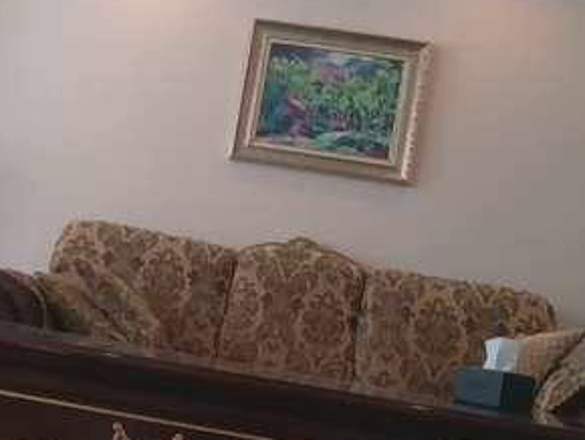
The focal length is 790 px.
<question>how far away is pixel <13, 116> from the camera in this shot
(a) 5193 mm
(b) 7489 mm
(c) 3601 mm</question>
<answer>(c)</answer>
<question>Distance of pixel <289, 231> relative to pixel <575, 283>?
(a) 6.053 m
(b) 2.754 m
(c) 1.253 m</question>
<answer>(c)</answer>
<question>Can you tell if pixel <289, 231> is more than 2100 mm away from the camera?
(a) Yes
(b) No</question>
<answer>(a)</answer>
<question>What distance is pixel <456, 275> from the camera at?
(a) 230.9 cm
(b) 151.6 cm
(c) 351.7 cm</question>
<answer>(c)</answer>
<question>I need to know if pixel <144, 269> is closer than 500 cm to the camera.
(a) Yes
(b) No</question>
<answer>(a)</answer>
